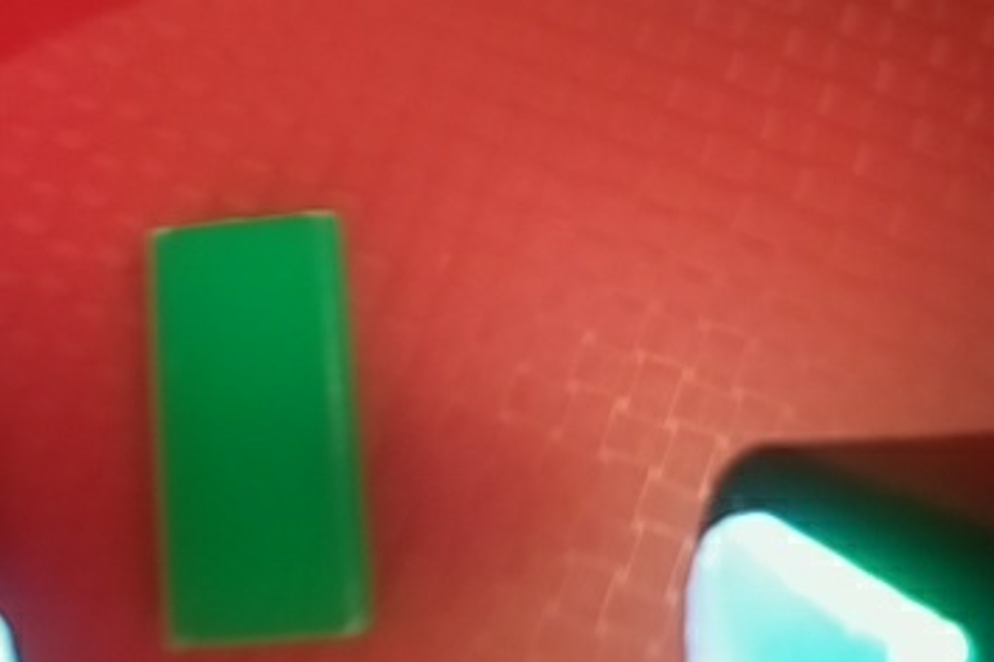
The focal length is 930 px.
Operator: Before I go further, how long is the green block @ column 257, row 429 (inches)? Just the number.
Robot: 2.4
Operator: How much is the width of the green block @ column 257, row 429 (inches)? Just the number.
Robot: 1.2
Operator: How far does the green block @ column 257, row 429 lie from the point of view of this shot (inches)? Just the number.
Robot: 5.3
